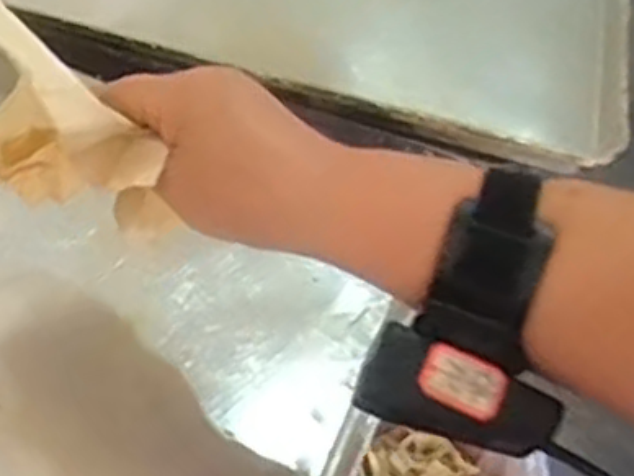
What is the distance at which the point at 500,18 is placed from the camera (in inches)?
33.29

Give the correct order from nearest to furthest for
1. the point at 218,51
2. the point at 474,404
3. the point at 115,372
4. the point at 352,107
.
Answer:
the point at 474,404, the point at 115,372, the point at 352,107, the point at 218,51

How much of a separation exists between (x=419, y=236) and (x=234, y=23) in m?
0.475

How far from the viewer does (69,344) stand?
1.598ft

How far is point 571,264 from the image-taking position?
357 mm

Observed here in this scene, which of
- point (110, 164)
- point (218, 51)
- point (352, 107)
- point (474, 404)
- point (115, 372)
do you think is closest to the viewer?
point (474, 404)

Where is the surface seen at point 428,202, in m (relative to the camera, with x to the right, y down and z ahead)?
(0.041, -0.014, 0.366)

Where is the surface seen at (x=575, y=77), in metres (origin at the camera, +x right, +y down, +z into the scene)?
(0.207, -0.130, 0.804)

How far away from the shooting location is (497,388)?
364 millimetres

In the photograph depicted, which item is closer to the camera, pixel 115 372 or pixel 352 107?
pixel 115 372

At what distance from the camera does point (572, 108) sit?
0.778 meters

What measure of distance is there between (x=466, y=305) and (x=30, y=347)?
22.9 cm

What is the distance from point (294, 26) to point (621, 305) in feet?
1.659

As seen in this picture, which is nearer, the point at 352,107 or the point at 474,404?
the point at 474,404

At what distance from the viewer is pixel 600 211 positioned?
36.4 cm

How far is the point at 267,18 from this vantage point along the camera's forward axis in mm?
809

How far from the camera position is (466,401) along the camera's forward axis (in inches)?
14.28

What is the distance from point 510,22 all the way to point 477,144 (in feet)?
0.614

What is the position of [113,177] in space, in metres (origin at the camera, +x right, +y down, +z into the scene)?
(-0.085, -0.025, 0.403)

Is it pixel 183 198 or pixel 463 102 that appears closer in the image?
pixel 183 198

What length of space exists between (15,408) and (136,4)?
0.434m

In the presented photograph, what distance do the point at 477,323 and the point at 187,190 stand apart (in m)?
0.123

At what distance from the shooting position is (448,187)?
366 mm
